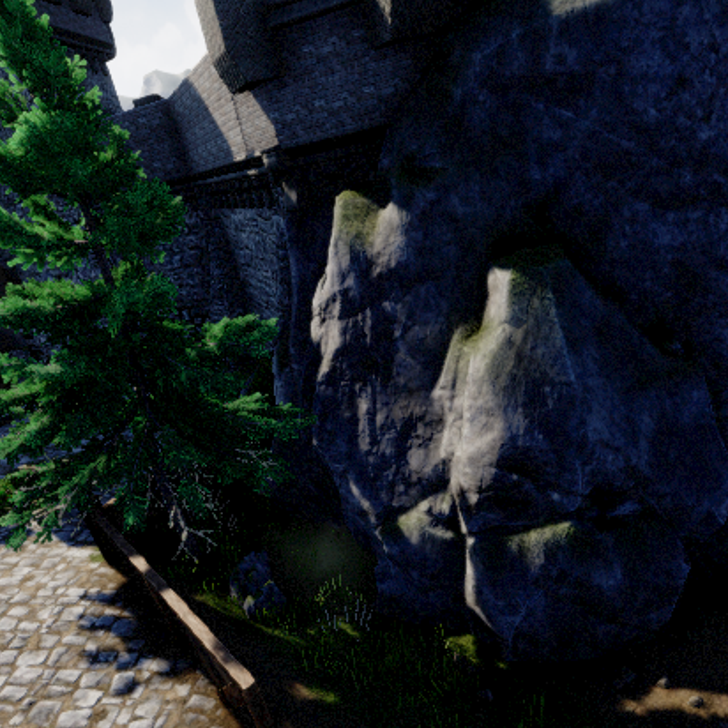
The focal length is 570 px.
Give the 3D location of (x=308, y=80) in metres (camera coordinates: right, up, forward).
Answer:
(-1.12, 5.70, 12.08)

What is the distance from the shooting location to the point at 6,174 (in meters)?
8.73

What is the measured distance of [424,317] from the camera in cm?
1040

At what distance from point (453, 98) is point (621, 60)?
2.85m

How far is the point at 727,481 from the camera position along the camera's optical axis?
9106 millimetres

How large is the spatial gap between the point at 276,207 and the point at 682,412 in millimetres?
11155

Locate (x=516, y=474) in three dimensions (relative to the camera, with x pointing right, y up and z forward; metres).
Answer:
(2.47, -1.81, 8.96)

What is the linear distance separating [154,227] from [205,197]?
45.8ft

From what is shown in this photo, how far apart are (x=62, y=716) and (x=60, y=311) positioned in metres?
6.12

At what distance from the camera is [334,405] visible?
448 inches

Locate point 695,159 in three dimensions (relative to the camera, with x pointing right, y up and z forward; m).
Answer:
(5.59, 3.39, 9.84)

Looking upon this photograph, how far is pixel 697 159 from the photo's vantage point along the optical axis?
9840mm

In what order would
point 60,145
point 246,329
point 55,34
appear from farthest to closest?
point 55,34
point 246,329
point 60,145

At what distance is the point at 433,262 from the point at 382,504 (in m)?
4.61

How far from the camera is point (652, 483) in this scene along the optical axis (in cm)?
872

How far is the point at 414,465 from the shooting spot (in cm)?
1036

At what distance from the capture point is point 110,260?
24.2 metres

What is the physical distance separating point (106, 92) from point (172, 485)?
942 inches

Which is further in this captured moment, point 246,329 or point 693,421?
point 246,329

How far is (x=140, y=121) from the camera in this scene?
21732 millimetres

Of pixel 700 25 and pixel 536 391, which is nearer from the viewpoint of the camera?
pixel 536 391

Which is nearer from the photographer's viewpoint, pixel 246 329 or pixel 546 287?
pixel 546 287

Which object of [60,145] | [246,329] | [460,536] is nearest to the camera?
[60,145]
